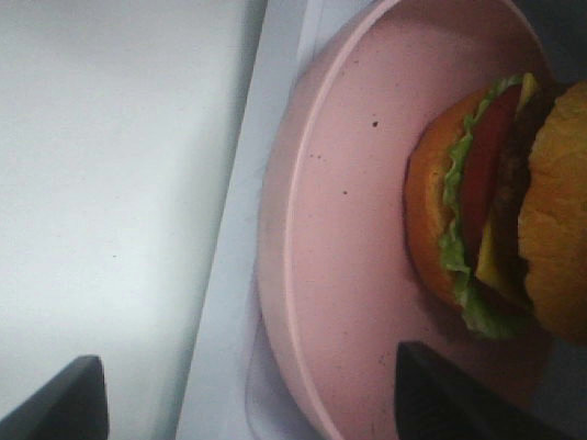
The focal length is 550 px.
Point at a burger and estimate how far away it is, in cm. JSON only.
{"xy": [499, 191], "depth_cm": 21.7}
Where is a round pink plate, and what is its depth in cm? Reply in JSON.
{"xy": [343, 296], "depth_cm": 23.7}
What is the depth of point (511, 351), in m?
0.291
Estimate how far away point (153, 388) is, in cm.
22.7
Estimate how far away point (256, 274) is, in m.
0.189
